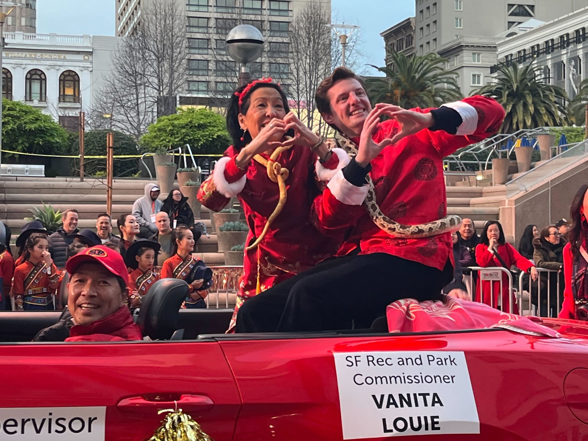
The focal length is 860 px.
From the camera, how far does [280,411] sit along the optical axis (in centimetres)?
284

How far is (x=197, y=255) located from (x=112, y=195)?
674cm

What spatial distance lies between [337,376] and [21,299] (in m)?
5.82

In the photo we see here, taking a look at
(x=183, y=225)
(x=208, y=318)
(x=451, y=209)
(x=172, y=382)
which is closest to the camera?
(x=172, y=382)

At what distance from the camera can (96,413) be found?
2745 mm

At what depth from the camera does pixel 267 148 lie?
3737 mm

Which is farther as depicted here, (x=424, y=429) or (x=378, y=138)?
(x=378, y=138)

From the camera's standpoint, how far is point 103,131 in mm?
35077

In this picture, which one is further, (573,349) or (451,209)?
(451,209)

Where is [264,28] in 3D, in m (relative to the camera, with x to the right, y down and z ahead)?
(-2.27, -14.76, 66.13)

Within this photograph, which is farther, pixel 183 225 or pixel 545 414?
pixel 183 225

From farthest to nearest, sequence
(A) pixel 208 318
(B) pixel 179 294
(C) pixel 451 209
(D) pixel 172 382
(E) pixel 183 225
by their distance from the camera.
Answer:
(C) pixel 451 209 → (E) pixel 183 225 → (A) pixel 208 318 → (B) pixel 179 294 → (D) pixel 172 382

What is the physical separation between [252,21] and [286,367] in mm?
62205

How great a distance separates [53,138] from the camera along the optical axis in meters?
31.1

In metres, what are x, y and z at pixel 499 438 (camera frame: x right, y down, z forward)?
(0.69, 0.73, 2.91)

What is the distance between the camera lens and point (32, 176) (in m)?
23.0

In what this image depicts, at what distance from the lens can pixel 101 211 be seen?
59.5ft

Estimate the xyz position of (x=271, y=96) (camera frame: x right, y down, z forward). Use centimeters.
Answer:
(-10, -57, 394)

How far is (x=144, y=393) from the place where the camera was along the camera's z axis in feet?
9.12

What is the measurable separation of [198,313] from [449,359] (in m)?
1.46

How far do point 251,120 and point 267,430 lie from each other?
1.60 metres

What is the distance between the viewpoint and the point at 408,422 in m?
2.87

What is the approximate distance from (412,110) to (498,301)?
6420mm
